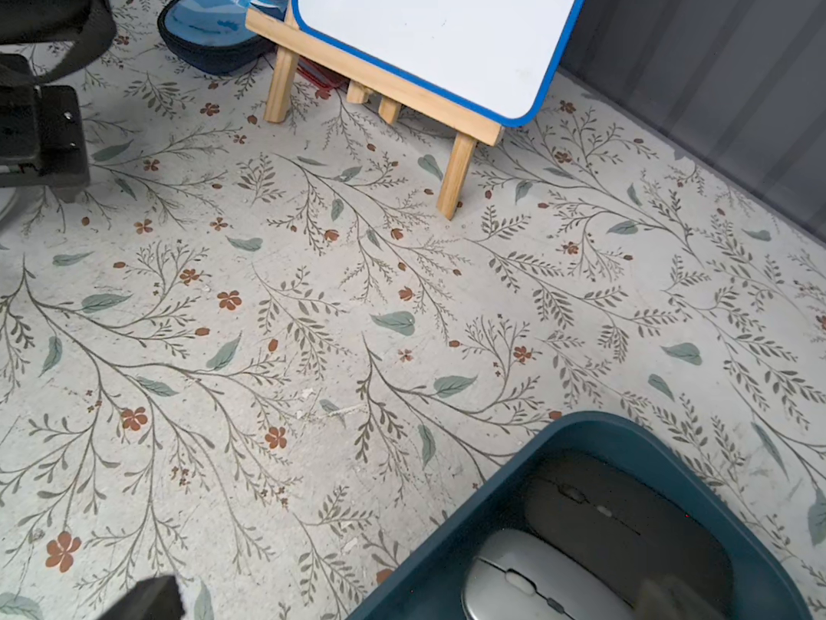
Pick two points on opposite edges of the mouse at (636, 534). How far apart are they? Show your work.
Actual size ~ 5.6 cm
Edges: (602, 581), (663, 498)
Size in the image = sqrt((663 - 602)**2 + (581 - 498)**2) = 103 px
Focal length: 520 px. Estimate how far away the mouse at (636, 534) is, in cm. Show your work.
Depth = focal length * actual size / size in the image = 520 * 5.6 / 103 = 28.3 cm
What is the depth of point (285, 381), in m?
0.347
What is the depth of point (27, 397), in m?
0.320
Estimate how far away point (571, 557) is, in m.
0.273
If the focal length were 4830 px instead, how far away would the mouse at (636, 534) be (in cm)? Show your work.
Depth = focal length * actual size / size in the image = 4830 * 5.6 / 103 = 262.6 cm
